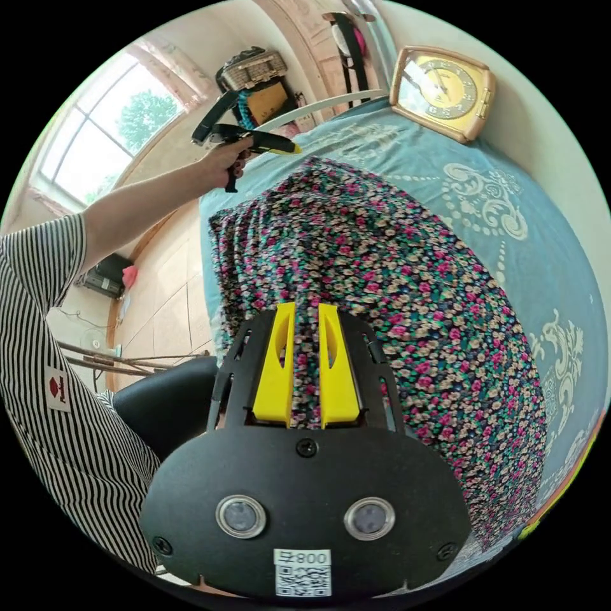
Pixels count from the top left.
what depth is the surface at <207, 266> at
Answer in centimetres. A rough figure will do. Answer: 40 cm
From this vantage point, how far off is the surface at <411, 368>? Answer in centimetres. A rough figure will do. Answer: 22 cm
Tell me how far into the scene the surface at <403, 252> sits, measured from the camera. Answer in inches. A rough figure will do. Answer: 11 in
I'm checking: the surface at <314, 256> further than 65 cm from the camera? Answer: No
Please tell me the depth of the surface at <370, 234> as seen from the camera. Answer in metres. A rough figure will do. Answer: 0.29 m
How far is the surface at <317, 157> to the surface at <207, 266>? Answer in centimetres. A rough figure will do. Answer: 42 cm
